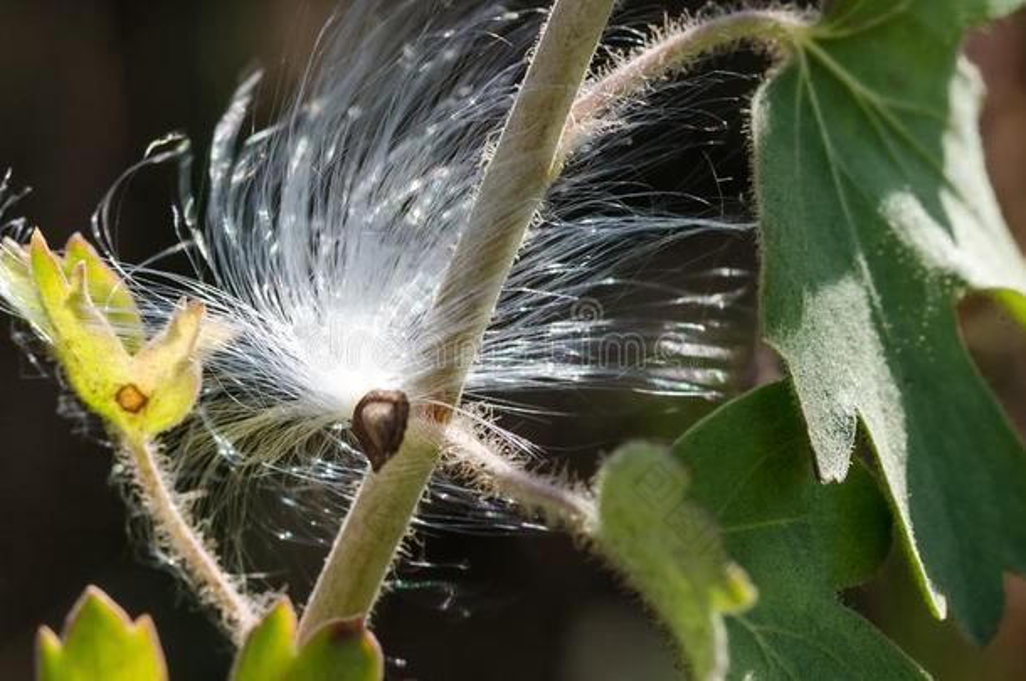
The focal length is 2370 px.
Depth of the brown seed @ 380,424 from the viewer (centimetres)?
~13.7 centimetres
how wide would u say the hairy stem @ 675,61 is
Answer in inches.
~0.1 inches
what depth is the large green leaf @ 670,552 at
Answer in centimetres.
~12.4 centimetres
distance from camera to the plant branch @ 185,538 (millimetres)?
~147 millimetres
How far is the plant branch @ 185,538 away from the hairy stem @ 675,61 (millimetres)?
~42 millimetres
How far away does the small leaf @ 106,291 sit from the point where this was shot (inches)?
~5.8 inches
